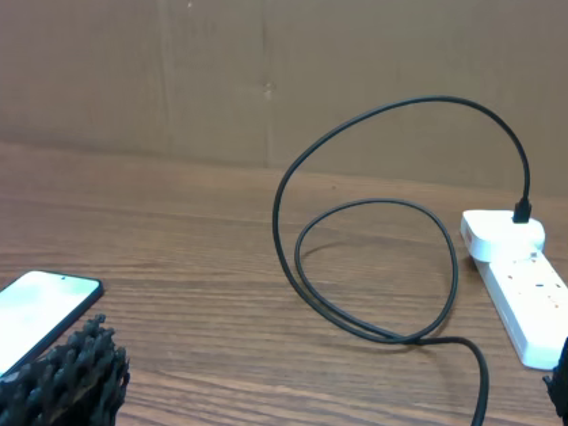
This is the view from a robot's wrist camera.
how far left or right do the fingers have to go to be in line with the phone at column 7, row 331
9.9 in left
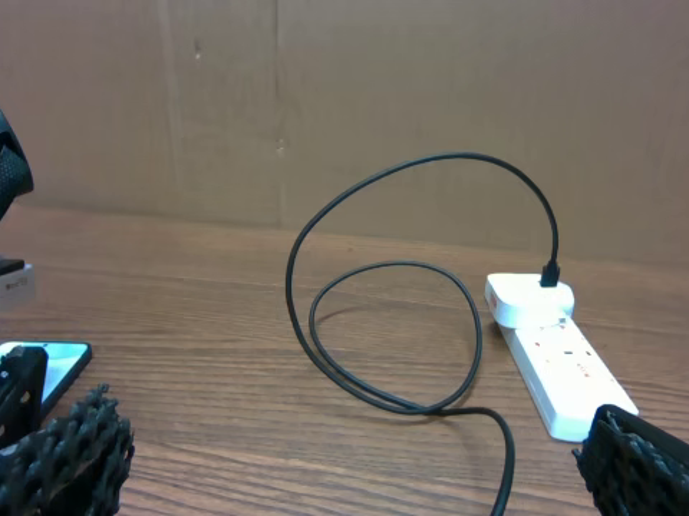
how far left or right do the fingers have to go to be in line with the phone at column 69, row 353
9.3 in left
